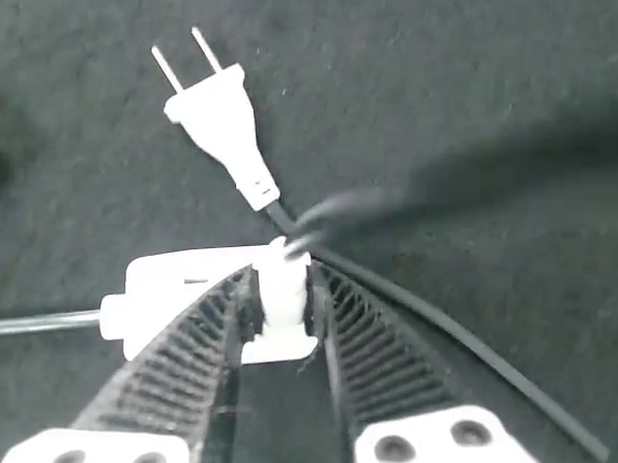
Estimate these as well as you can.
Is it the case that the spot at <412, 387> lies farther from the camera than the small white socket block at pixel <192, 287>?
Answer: No.
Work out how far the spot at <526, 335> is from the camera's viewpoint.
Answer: 5.9 inches.
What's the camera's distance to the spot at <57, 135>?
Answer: 5.6 inches.
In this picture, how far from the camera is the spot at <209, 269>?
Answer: 5.5 inches.
